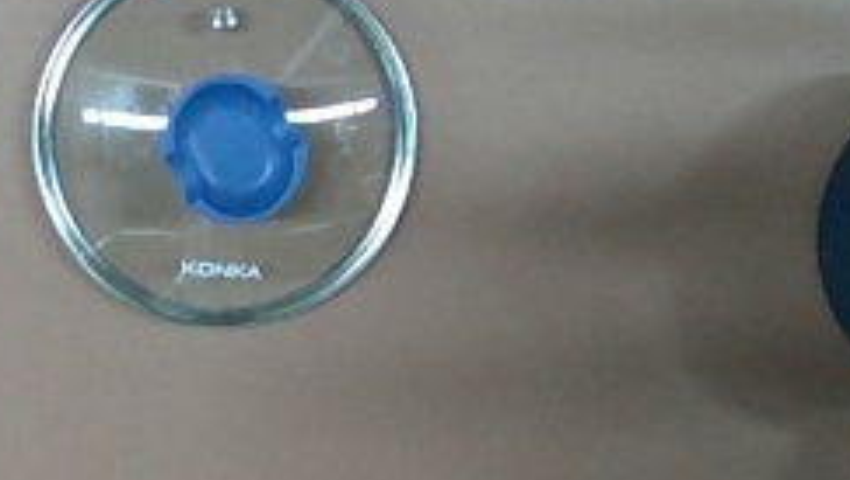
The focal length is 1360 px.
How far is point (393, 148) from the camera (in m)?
0.624
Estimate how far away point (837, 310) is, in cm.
64.9
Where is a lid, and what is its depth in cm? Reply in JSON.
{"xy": [222, 113], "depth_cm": 55.9}
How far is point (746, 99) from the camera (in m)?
0.637
